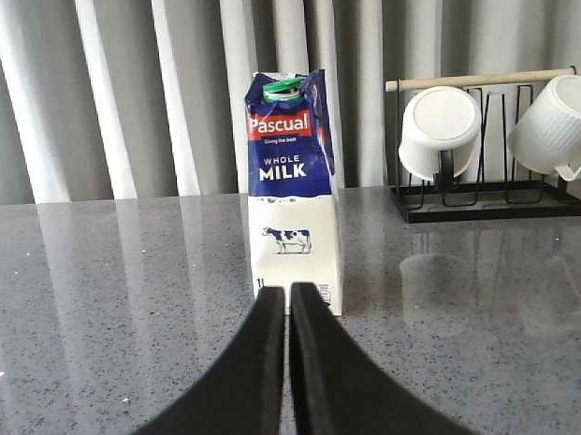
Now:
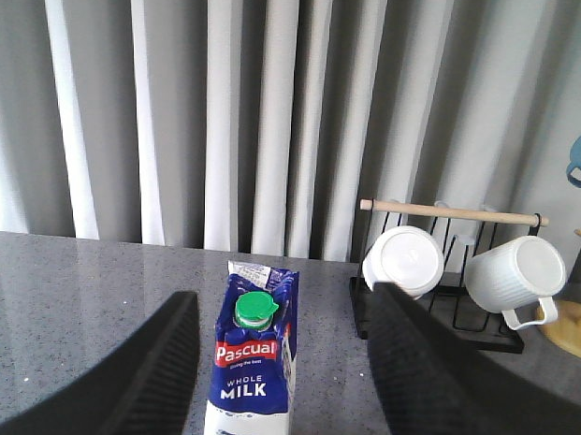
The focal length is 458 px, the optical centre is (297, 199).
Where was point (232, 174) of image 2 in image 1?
hidden
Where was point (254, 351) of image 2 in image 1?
[287, 127]
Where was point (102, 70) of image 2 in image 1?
[124, 25]
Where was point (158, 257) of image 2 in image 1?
[195, 200]
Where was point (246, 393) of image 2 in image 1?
[285, 175]
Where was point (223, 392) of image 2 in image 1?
[261, 172]
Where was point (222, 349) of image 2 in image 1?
[254, 121]
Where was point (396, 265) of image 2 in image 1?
[430, 121]
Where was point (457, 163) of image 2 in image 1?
[479, 55]
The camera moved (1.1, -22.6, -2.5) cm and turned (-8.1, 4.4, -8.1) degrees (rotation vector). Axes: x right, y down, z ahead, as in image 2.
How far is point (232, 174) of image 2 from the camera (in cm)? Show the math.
In image 1: hidden, so can't triangulate
Depth: about 74.8 cm
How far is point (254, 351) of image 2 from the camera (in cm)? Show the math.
In image 1: (287, 127)
Lens distortion: small
With the camera's turn undone = (287, 127) rotated by (8.1, -4.4, 8.1) degrees = (266, 55)
Disparity in y = 55 - 351 = -296 px
Pixels from centre = 55 - 199 = -144 px
Depth = (focal length * move down - pixels from centre * move ahead) / disparity = (458 * (-22.6) - (-144) * (-2.5)) / (-296) = (-10350.8 - 360) / (-296) = -10710.8 / (-296) = 36.2 cm
